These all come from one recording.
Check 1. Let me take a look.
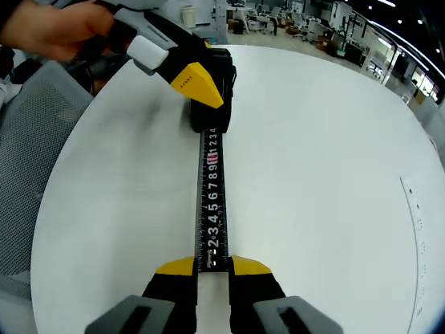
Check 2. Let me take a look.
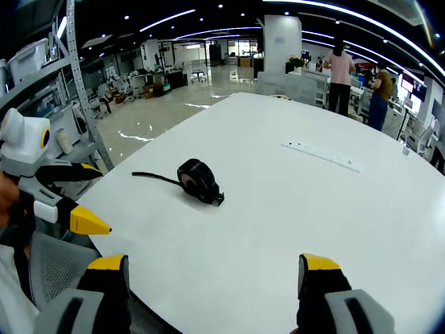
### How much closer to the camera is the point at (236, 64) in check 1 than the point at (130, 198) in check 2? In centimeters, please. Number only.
7.6

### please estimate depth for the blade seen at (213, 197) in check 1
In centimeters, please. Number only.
13.1

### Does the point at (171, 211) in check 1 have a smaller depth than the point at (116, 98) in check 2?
yes

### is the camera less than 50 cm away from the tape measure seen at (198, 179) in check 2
yes

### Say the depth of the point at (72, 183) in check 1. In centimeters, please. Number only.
15.6

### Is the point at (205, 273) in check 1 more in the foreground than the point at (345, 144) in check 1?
yes

